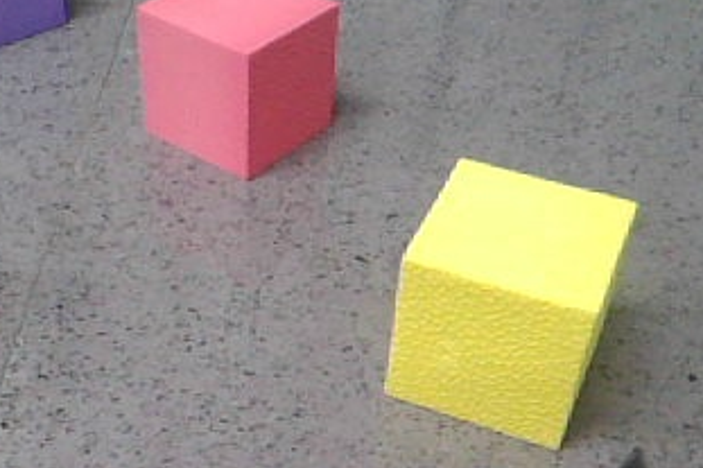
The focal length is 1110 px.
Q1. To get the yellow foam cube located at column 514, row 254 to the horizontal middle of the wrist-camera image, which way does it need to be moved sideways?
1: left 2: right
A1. 1

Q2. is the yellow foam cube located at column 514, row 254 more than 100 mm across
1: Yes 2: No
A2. 2

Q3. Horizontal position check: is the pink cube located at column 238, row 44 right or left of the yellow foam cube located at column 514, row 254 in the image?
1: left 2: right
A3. 1

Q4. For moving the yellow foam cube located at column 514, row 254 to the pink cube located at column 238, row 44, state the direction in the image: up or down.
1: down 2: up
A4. 2

